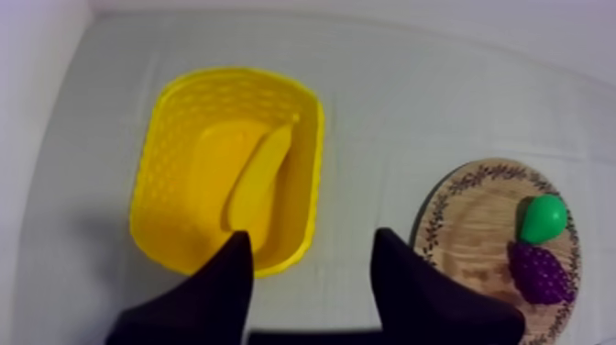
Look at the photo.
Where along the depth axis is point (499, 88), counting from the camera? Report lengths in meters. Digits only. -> 0.564
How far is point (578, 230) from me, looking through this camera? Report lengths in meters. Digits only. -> 0.490
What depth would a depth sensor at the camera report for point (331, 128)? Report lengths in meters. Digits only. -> 0.517
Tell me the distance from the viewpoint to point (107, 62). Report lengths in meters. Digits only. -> 0.510
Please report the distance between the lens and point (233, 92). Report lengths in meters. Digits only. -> 0.428
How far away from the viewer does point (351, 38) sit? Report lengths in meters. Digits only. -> 0.565
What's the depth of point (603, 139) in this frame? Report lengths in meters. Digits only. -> 0.562
